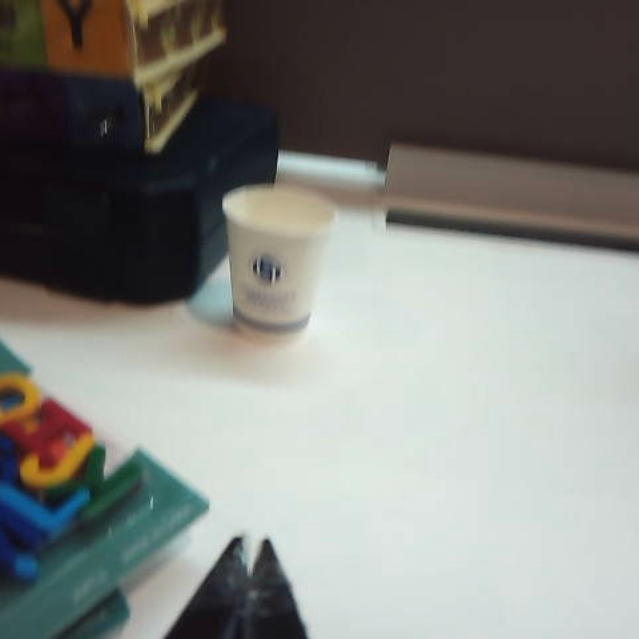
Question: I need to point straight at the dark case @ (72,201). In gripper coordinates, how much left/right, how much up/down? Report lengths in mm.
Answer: Left: 148 millimeters and down: 44 millimeters.

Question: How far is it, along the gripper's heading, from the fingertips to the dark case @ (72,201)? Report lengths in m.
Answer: 0.318 meters.

